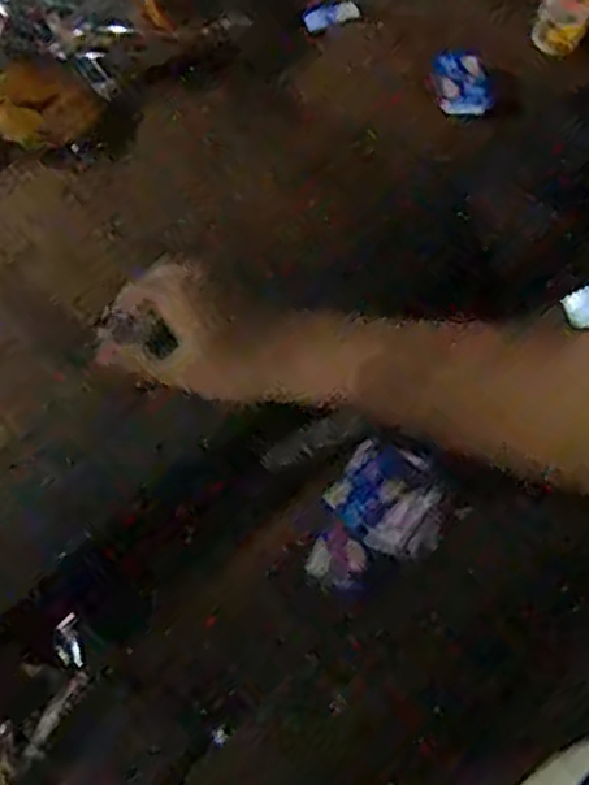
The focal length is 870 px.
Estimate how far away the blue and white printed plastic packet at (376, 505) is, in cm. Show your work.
Endpoints: (391, 442), (351, 590)
True size ≈ 10.1 cm
Size in pixels = √((391 - 351)² + (590 - 442)²) = 153 px
Depth = focal length × true size / size in pixels = 870 × 10.1 / 153 = 57.4 cm
